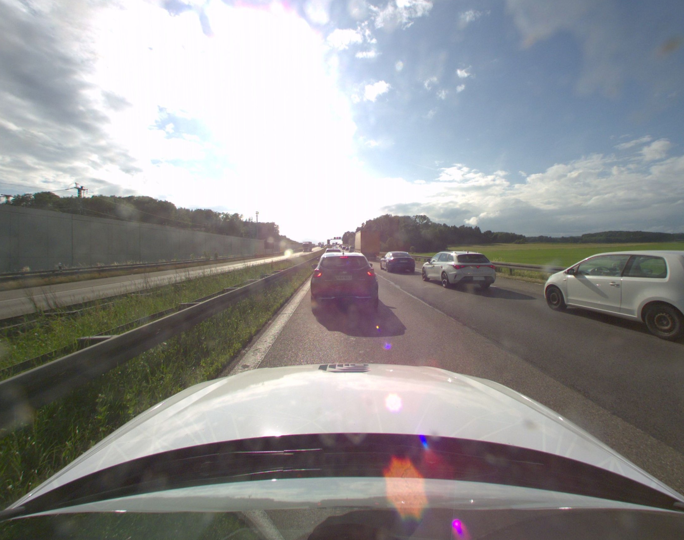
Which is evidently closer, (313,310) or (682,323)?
(682,323)

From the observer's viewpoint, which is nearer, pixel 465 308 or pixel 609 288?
pixel 609 288

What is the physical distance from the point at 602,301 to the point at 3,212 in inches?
1384

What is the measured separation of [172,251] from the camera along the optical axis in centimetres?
4656

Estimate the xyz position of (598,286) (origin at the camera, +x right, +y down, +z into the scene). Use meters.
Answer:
(5.23, 0.33, 6.34)

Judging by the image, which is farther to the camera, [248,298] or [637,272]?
[248,298]

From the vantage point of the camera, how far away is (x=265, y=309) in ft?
25.2

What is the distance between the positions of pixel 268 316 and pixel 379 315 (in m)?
2.51

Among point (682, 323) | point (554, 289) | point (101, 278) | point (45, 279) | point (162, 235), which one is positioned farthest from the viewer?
point (162, 235)

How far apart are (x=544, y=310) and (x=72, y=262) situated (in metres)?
37.2

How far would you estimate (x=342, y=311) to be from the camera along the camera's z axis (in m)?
7.53

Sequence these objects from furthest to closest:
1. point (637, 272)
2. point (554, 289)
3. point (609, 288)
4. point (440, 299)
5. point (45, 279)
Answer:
point (45, 279) > point (440, 299) > point (554, 289) > point (609, 288) > point (637, 272)

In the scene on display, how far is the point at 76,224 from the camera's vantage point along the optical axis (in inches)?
1145

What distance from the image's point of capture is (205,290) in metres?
7.29

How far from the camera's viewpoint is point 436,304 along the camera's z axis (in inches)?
328

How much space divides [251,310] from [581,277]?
23.8 feet

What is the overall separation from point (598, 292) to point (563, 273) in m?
1.06

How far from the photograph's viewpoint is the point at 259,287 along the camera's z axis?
8.60 metres

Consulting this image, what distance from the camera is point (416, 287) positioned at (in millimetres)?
12035

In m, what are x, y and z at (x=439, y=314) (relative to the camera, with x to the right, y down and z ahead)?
(2.25, 0.99, 7.17)

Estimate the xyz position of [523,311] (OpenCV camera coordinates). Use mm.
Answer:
(4275, 952, 7329)

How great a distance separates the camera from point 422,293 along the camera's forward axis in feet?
34.2

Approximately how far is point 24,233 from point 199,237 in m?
31.7
